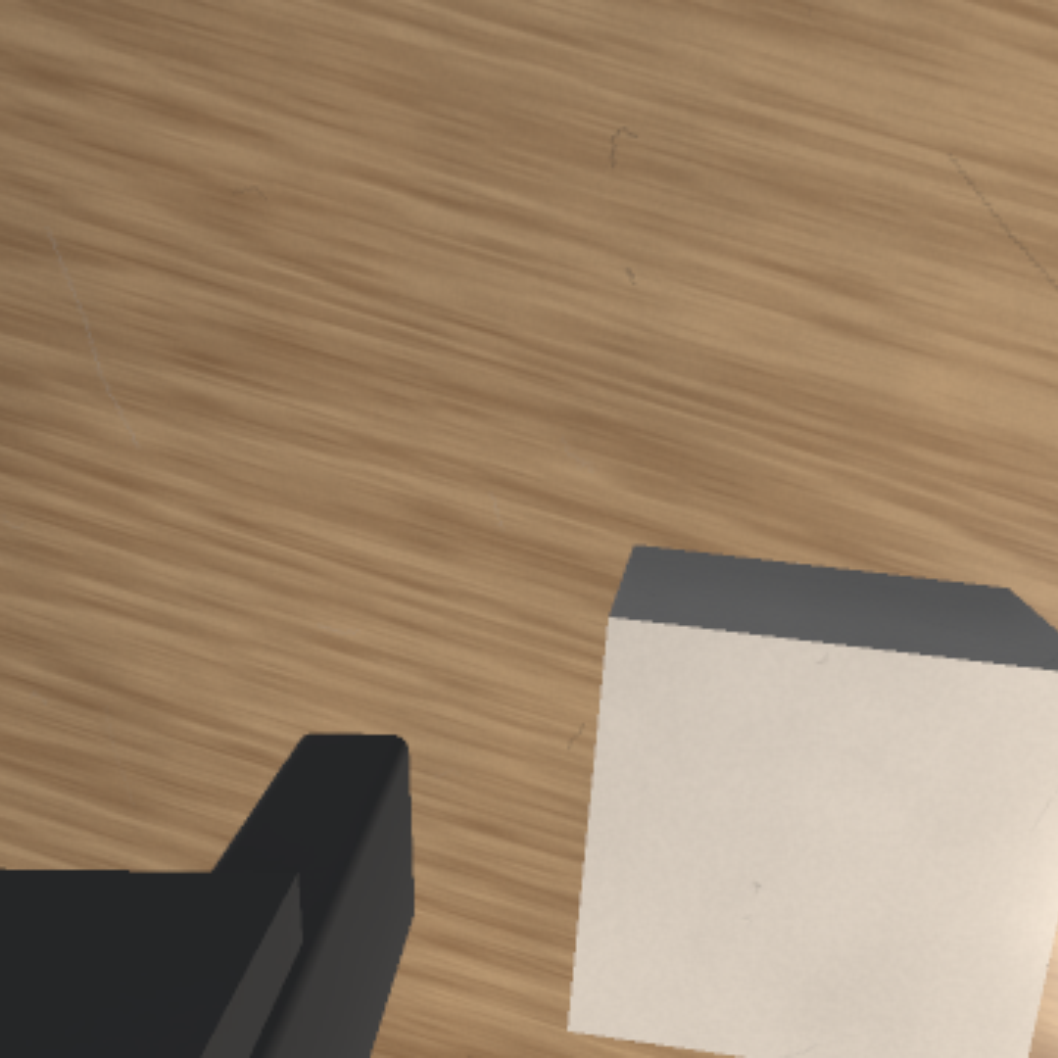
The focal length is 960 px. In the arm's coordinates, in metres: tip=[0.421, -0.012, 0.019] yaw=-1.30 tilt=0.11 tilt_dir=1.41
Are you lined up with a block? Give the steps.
Block: at (827, 812)
Where the gripper would land: (765, 793)
Offset right in the image ≈ 0.007 m
Offset up in the image ≈ -0.002 m
Image right, in the arm's axes = (cos(yaw), sin(yaw)) = (cos(-1.30), sin(-1.30)) = (0.267, -0.964)
Image up, in the arm's axes = (-sin(yaw), cos(yaw)) = (0.964, 0.267)
Move = offset right × image right + offset up × image up = 0.007 × (0.267, -0.964) + (-0.002) × (0.964, 0.267) = (0.000, -0.007) m
New position = tip + move = (0.421, -0.012) + (0.000, -0.007) = (0.421, -0.019) m
Distance to move = √(0.000² + (-0.007)²) = 0.007 m
Lined up (within 0.02 m)? 0.007 < 0.02, so yes
